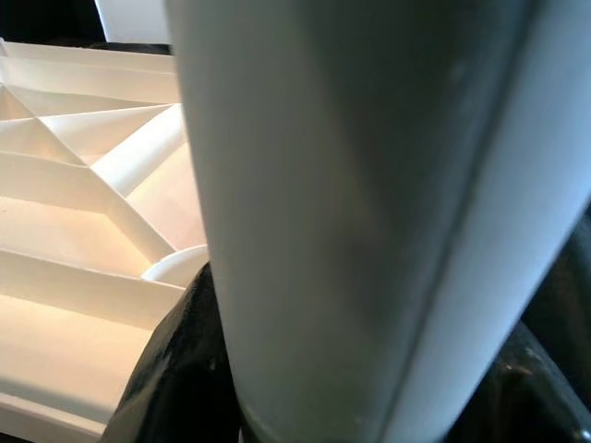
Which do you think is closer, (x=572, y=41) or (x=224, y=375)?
(x=572, y=41)

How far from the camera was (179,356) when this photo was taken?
0.192 feet

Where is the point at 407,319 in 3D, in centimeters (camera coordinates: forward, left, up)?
(5.4, -1.6, -1.5)

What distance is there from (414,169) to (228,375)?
44 millimetres

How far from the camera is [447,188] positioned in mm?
45

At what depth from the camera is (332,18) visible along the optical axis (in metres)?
0.04

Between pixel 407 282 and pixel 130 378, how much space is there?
47 mm

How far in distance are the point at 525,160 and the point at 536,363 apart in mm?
35

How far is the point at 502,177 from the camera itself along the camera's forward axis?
4.6cm

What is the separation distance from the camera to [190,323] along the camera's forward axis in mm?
63

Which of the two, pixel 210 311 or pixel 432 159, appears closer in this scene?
pixel 432 159

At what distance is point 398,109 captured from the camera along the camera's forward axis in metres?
0.04

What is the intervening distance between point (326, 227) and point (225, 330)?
0.03m

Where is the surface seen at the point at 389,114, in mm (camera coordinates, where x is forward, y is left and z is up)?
(42, -11, 12)

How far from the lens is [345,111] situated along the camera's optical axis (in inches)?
1.71

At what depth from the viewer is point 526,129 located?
43 millimetres

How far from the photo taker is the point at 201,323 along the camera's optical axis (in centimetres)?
6.2

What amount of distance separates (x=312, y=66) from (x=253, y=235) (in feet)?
0.08

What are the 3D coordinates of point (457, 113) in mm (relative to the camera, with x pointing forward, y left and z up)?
(41, -18, 12)
